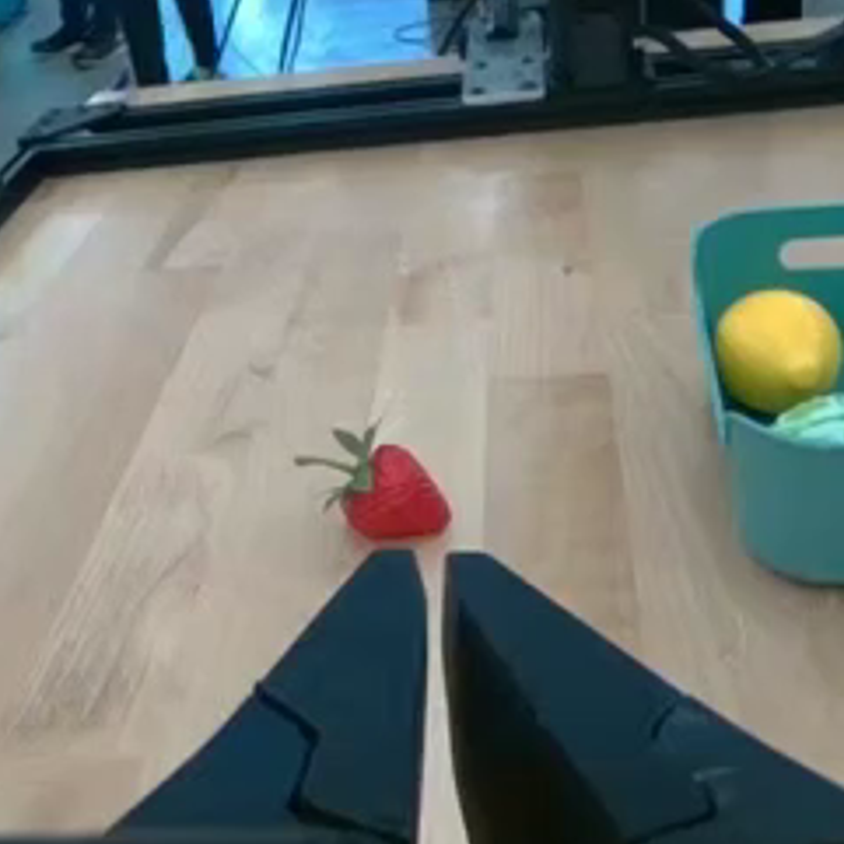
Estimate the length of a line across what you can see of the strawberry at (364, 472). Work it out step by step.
Real size ≈ 4.5 cm
Edges: (335, 431), (413, 539)
Size in pixels = √((413 - 335)² + (539 - 431)²) = 133 px
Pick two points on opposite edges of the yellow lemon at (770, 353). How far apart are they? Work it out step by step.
Real size ≈ 4.0 cm
Edges: (716, 353), (838, 353)
Size in pixels = 838 - 716 = 122 px
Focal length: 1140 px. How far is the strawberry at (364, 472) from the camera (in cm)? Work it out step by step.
Distance = focal length · real size / size in pixels = 1140 · 4.5 / 133 = 38.6 cm
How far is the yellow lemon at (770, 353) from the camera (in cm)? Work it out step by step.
Distance = focal length · real size / size in pixels = 1140 · 4.0 / 122 = 37.4 cm
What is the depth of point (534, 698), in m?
0.08
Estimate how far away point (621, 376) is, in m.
0.45
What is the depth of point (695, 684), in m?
0.31
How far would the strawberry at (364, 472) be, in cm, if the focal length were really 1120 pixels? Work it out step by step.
Distance = focal length · real size / size in pixels = 1120 · 4.5 / 133 = 37.9 cm
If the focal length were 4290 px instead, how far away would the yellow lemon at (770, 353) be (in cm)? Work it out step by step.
Distance = focal length · real size / size in pixels = 4290 · 4.0 / 122 = 140.7 cm
